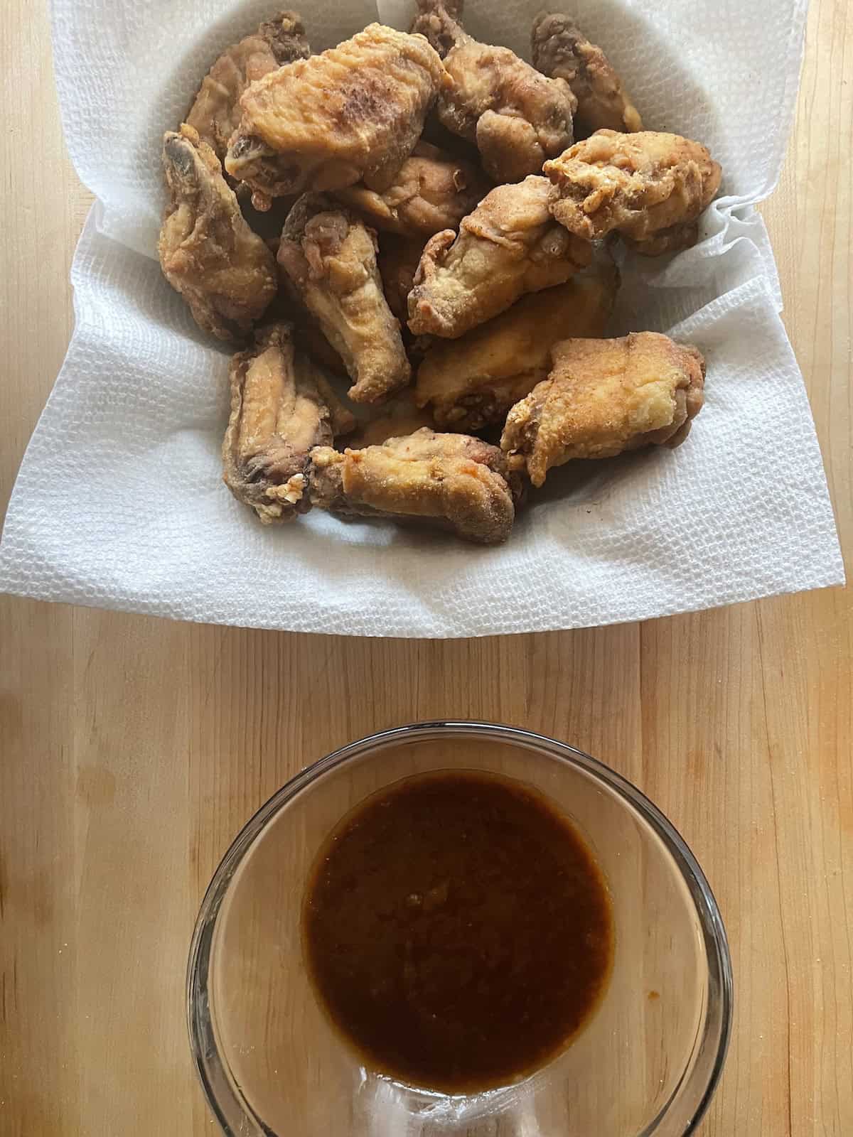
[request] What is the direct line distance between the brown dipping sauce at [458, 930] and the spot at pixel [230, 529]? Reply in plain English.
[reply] They're about 0.157 meters apart.
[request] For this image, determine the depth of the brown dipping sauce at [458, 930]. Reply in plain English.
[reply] It's 0.448 meters away.
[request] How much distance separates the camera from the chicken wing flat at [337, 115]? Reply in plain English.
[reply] The chicken wing flat at [337, 115] sits about 0.436 meters away.
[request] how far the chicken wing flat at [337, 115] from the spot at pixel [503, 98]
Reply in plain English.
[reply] That's roughly 0.061 meters.
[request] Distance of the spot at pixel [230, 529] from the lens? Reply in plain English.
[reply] Around 0.459 meters.
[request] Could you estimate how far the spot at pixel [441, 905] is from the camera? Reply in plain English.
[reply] Looks like 0.449 meters.
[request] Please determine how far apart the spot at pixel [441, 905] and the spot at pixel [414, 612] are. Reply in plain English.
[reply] 0.100 meters or so.
